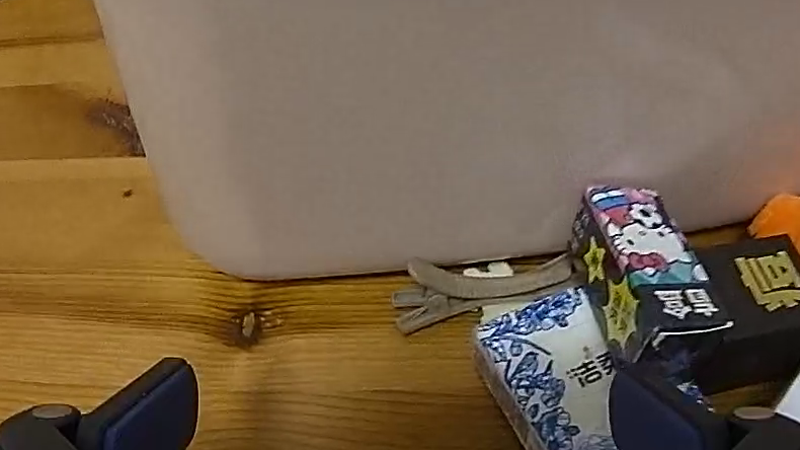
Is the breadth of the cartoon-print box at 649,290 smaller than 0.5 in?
no

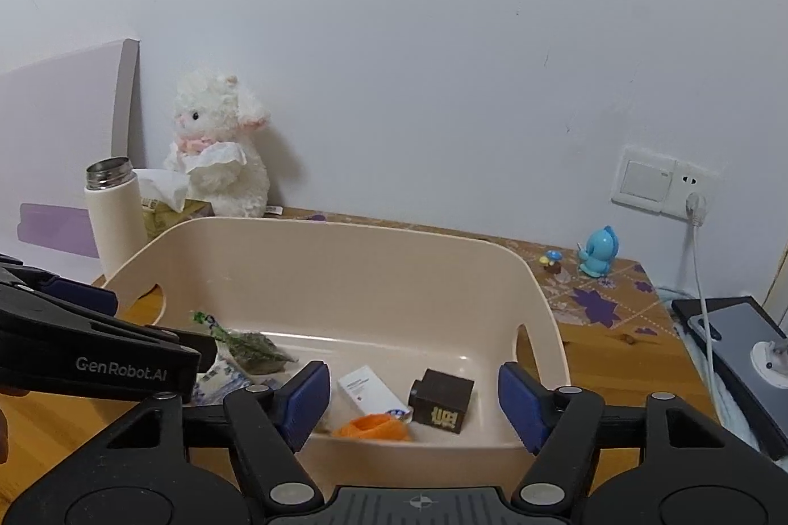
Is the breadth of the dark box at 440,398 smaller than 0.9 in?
no

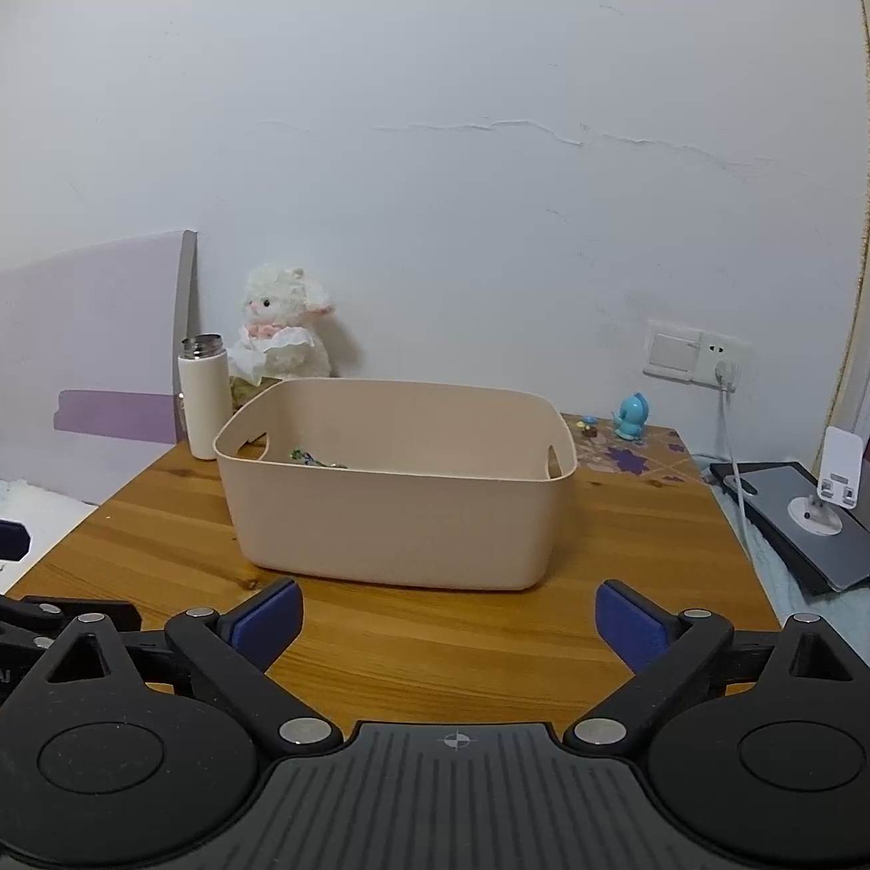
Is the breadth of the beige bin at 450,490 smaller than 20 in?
yes

